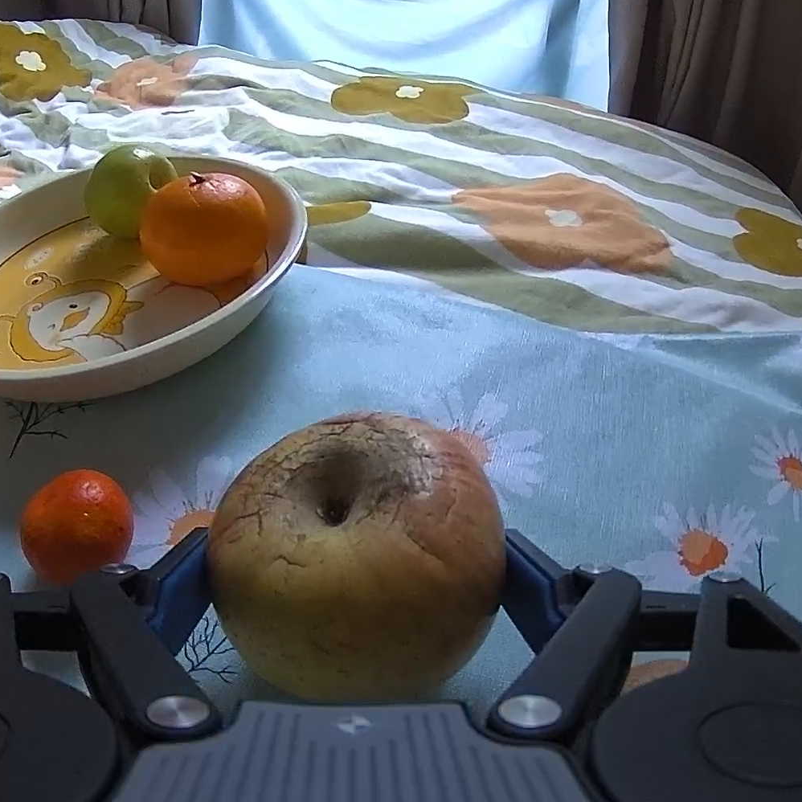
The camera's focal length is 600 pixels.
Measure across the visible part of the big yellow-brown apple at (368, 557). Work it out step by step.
Actual span ≈ 5.9 cm
Endpoints: (208, 563), (504, 552)
Apparent span = √((504 − 208)² + (563 − 552)²) = 296 px
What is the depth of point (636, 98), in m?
1.17
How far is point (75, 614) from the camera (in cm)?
8.2
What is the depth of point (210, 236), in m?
0.26
